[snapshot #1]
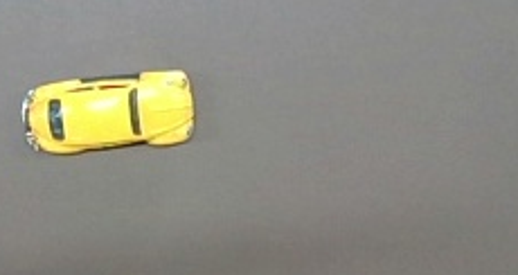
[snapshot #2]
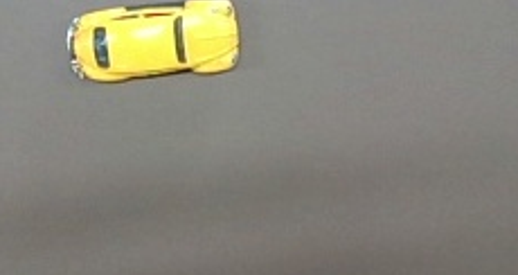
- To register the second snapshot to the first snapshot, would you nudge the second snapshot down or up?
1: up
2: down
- 2
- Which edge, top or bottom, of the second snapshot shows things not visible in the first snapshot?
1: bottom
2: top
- 1
